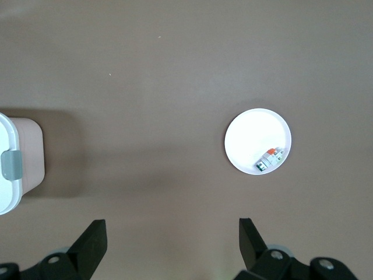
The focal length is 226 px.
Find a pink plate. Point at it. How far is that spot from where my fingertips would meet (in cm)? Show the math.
Where the fingertips would meet: at (173, 223), depth ≈ 16.4 cm
Pink plate: at (251, 137), depth ≈ 63.2 cm
Ahead = object depth - fingertip depth = 63.2 - 16.4 = 46.8 cm
Right of the fingertips ≈ 18.9 cm
Down from the fingertips ≈ -7.0 cm
Total distance = √(ahead² + right² + down²) = √(46.8² + 18.9² + (-7.0)²) = 51.0 cm
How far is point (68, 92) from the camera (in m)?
0.62
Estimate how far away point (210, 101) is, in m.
0.62
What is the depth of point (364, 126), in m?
0.63
